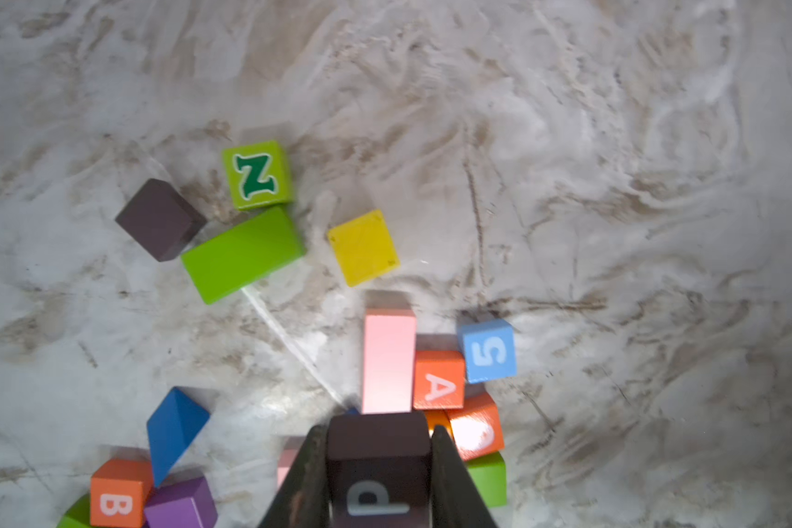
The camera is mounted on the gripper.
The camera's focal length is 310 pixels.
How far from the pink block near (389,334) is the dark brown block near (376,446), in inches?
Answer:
3.6 in.
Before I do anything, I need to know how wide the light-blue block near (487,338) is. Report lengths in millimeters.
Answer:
30 mm.
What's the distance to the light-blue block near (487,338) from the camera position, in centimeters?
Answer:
18.1 cm.
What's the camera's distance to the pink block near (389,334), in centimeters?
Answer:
17.7 cm.
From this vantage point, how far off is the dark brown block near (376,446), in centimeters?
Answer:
8.6 cm.
